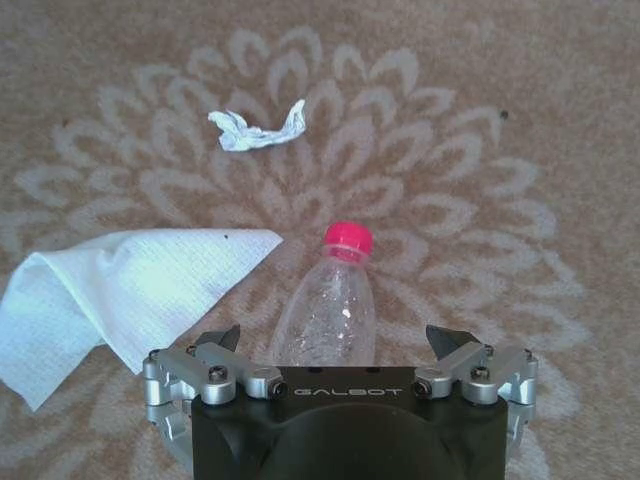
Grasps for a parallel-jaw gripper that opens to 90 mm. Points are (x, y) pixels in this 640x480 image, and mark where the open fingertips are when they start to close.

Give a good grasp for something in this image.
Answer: [[259, 122], [264, 156]]

